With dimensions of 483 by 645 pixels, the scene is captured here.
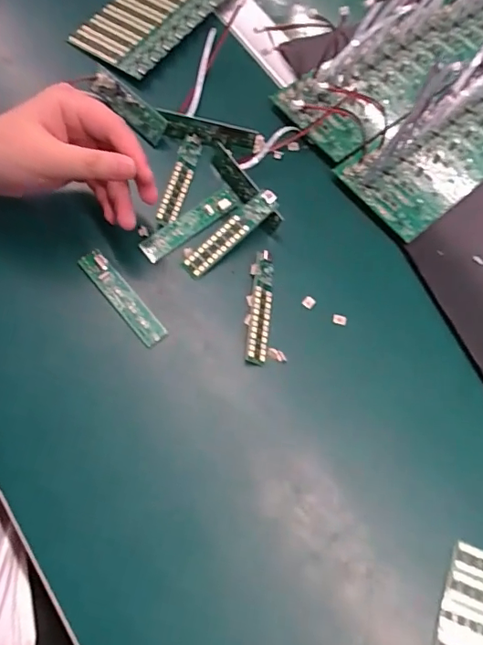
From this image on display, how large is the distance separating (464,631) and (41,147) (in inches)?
15.45

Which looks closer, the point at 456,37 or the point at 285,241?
the point at 285,241

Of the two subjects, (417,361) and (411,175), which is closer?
(417,361)

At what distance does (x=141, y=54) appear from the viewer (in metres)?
0.438

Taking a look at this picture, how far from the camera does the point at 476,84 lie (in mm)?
411

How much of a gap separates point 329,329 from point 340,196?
0.370 ft

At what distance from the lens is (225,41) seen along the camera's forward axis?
0.477 m

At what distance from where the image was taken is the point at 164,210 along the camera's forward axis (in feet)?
1.282

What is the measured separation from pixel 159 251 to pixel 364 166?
18.0 centimetres

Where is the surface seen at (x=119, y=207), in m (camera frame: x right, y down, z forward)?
(-0.083, -0.078, 0.342)

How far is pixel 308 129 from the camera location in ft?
1.394

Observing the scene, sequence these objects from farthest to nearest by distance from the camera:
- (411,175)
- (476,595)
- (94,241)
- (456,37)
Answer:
(456,37) > (411,175) > (94,241) > (476,595)

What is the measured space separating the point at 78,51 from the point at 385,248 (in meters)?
0.321

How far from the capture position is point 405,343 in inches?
14.70

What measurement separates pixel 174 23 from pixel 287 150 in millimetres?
167

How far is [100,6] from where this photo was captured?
0.458 meters

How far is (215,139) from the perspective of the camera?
0.420m

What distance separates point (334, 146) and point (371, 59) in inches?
4.12

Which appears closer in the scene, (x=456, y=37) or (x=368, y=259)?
(x=368, y=259)

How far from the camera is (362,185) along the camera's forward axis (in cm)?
40.7

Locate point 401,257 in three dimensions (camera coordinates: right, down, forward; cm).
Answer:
(12.4, -5.1, 39.8)

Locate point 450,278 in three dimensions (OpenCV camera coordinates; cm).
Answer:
(16.1, -3.5, 39.7)

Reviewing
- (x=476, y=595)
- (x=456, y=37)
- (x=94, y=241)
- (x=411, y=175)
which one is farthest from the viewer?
(x=456, y=37)
